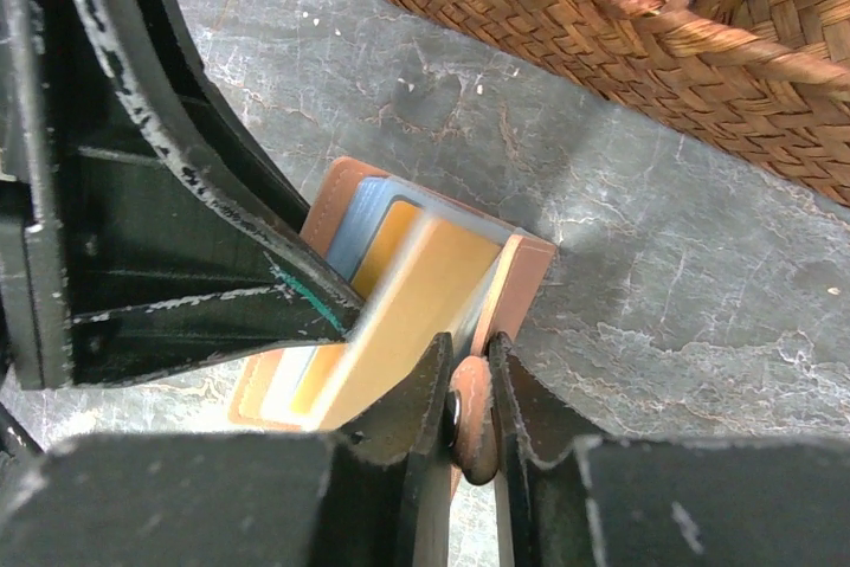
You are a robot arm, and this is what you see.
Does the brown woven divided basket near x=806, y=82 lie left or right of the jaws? Going by the photo, right.
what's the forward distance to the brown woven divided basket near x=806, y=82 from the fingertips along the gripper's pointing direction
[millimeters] Around 16 mm to go.
